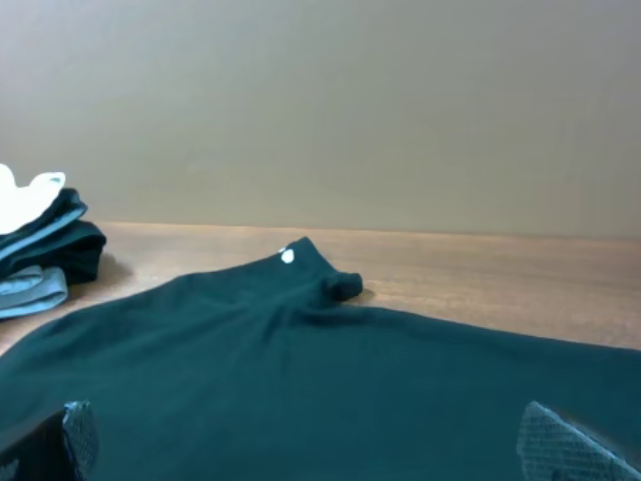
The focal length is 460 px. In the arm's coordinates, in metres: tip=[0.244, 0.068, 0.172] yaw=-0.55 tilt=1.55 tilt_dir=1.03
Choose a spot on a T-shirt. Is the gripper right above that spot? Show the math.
T-shirt: at (282, 399)
Where the gripper would land: below the image
Offset right in the image ~ -0.044 m
Offset up in the image ~ 0.209 m
Image right, in the arm's axes = (cos(yaw), sin(yaw)) = (cos(-0.55), sin(-0.55)) = (0.853, -0.523)
Image up, in the arm's axes = (-sin(yaw), cos(yaw)) = (0.523, 0.853)
Move = offset right * image right + offset up * image up = -0.044 * (0.853, -0.523) + 0.209 * (0.523, 0.853) = (0.072, 0.201) m
Goal = tip + move = (0.244, 0.068) + (0.072, 0.201) = (0.316, 0.269) m
Distance to move = sqrt(0.072**2 + 0.201**2) = 0.214 m
Lined up (within 0.02 m)? 0.214 >= 0.02, so no
